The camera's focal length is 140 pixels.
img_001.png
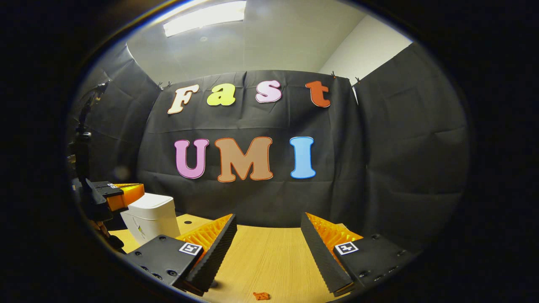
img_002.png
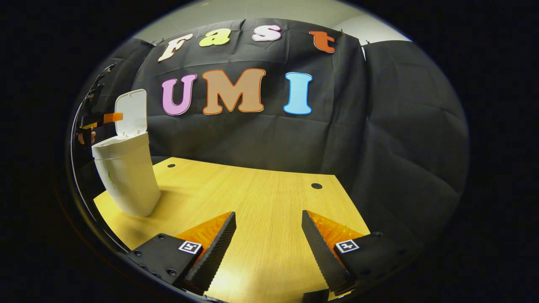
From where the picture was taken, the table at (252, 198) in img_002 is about 50.7 centimetres away.
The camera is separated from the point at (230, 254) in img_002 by 25.7 centimetres.
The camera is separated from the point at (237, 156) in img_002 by 82.2 centimetres.
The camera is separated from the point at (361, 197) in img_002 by 73.7 centimetres.
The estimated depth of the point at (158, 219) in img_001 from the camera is 28.1 centimetres.
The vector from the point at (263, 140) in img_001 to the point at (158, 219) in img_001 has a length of 75.1 centimetres.
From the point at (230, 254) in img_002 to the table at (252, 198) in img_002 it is 27.5 centimetres.
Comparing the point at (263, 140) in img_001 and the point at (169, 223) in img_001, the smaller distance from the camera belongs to the point at (169, 223) in img_001.
